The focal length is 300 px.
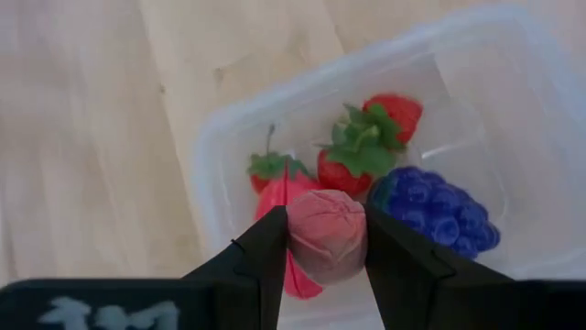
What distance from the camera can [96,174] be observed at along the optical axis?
247mm

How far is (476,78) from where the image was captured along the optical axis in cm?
17.1

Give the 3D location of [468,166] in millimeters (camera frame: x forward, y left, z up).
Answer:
(167, -99, 0)

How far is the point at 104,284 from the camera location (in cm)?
3.5

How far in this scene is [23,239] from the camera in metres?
0.264

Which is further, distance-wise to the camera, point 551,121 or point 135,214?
point 135,214

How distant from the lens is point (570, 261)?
150mm

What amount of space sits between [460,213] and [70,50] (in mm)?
337

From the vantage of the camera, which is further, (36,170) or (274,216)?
(36,170)

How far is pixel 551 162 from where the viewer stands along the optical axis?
15.6 centimetres

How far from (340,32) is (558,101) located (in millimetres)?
130

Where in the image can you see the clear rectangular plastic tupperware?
(240, 119)

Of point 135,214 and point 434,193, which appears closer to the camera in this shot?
point 434,193

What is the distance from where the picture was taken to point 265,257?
0.067m

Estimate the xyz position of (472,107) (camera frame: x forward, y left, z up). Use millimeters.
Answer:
(170, -103, 34)

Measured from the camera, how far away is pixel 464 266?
62 millimetres

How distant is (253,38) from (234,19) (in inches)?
0.90

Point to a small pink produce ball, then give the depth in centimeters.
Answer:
[326,235], 9.3 centimeters

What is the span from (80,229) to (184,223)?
4.07 inches
